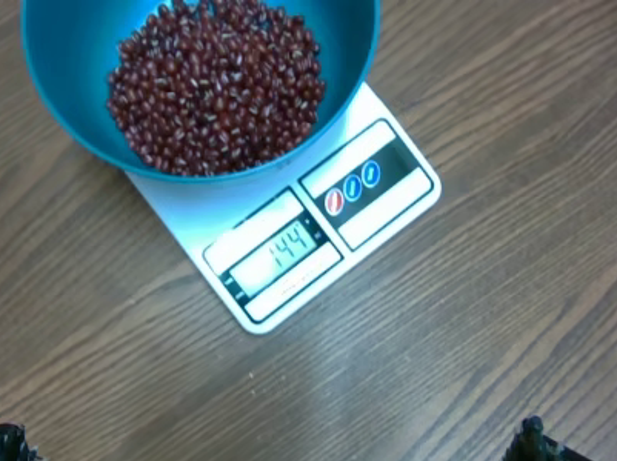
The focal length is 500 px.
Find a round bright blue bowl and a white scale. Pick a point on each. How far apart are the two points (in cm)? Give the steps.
Round bright blue bowl: at (76, 29), depth: about 26.4 cm
White scale: at (277, 229), depth: about 30.2 cm
Offset in the image plane: about 14.9 cm
Depth offset = 30.2 - 26.4 = 3.8 cm
Total distance = sqrt(offset in the image plane^2 + depth offset^2) = sqrt(14.9^2 + 3.8^2) = 15.4 cm
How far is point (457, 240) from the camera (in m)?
0.32
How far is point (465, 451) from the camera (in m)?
0.30
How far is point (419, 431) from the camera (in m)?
0.31
